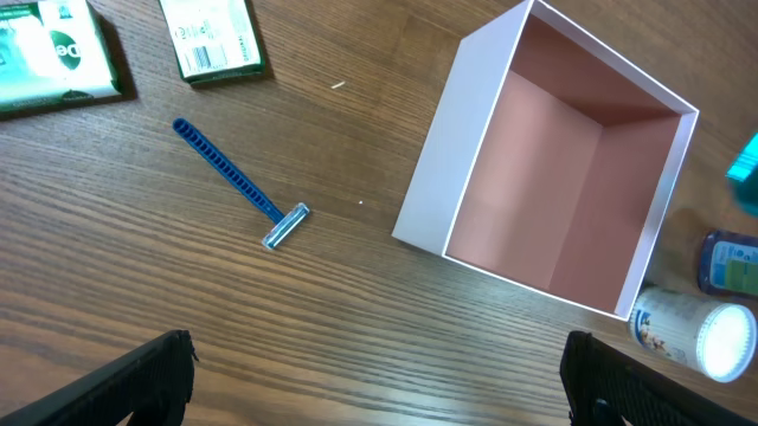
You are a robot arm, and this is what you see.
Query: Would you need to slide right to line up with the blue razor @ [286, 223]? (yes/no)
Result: No.
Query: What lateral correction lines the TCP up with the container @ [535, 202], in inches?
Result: My estimate is 6 inches to the right.
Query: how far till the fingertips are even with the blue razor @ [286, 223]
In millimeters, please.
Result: Roughly 194 millimeters.
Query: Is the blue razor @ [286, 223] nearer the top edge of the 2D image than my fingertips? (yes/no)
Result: Yes.
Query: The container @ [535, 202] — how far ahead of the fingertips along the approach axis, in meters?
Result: 0.28 meters along the approach axis.
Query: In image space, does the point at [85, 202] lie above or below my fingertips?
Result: The point at [85, 202] appears above the fingertips in the photo.
